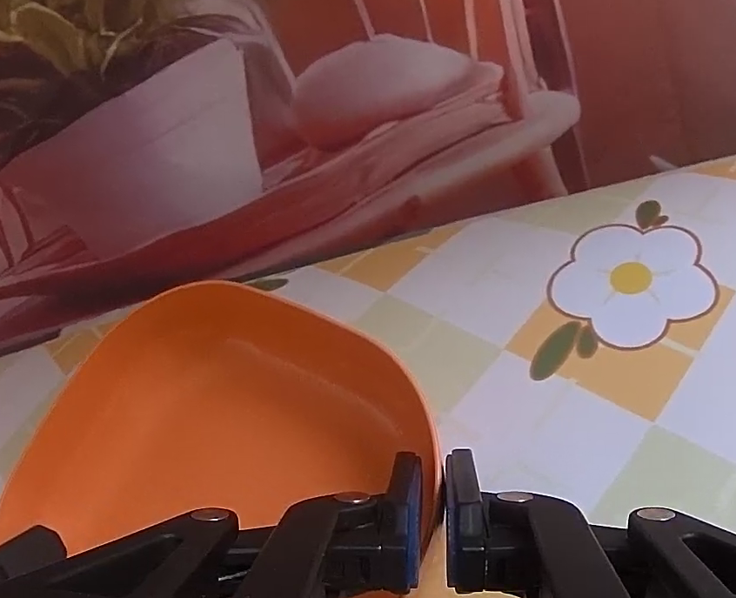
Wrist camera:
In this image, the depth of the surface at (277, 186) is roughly 33.4 cm.
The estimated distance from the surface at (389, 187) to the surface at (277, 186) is 6.0 cm.
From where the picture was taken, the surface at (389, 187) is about 34.7 cm away.
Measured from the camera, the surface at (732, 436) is 16.4 cm away.
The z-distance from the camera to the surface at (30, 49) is 25.0 cm.
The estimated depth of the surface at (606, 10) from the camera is 29.2 cm.
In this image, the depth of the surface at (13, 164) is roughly 29.4 cm.
